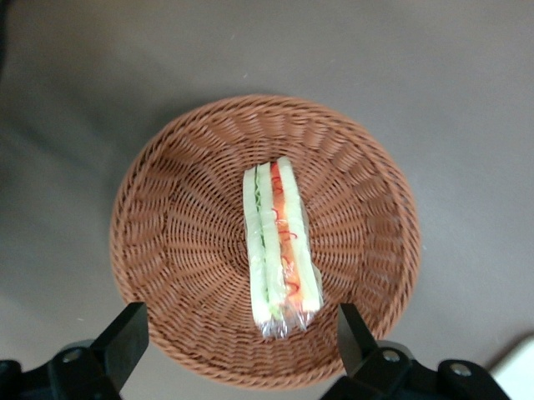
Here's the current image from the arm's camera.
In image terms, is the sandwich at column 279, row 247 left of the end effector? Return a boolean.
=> False
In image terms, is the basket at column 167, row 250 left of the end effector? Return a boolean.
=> True
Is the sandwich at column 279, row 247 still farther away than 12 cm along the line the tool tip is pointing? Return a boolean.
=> False
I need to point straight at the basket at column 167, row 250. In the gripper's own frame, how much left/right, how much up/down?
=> 9.9 cm to the left; 3.0 cm down
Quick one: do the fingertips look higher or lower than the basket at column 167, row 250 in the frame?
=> Lower
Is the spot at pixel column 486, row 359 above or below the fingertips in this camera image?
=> Below
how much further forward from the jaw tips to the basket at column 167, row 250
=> 19.0 cm
